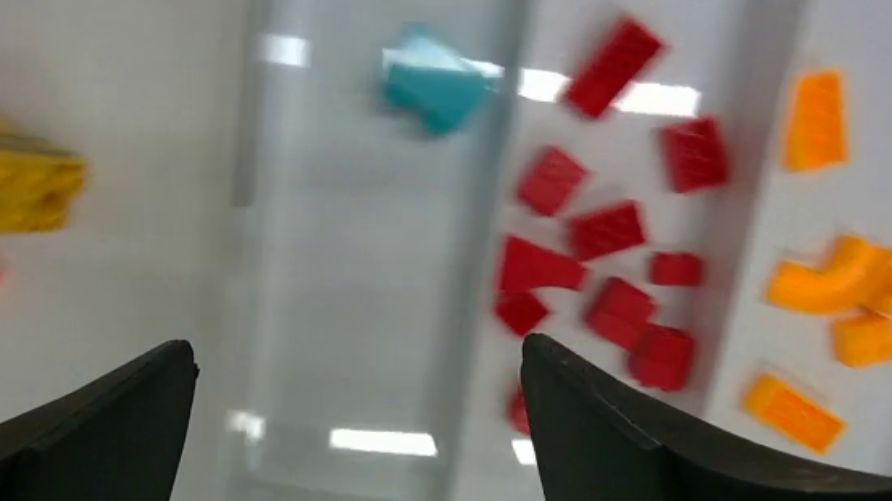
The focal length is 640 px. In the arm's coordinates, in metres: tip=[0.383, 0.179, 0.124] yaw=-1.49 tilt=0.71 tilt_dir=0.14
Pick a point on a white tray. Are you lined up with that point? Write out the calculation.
White tray: at (370, 353)
Where the gripper would land if it went straight down: (379, 281)
Gap right in the picture ≈ -0.004 m
Gap up in the picture ≈ -0.029 m
Picture right, in the arm's axes = (cos(yaw), sin(yaw)) = (cos(-1.49), sin(-1.49)) = (0.081, -0.997)
Picture up, in the arm's axes = (-sin(yaw), cos(yaw)) = (0.997, 0.081)
Move = gap right × picture right + gap up × picture up = -0.004 × (0.081, -0.997) + (-0.029) × (0.997, 0.081) = (-0.029, 0.002) m
New position = tip + move = (0.383, 0.179) + (-0.029, 0.002) = (0.354, 0.181) m
Distance to move = √((-0.029)² + 0.002²) = 0.029 m
Lined up (within 0.02 m)? 0.029 ≥ 0.02, so no
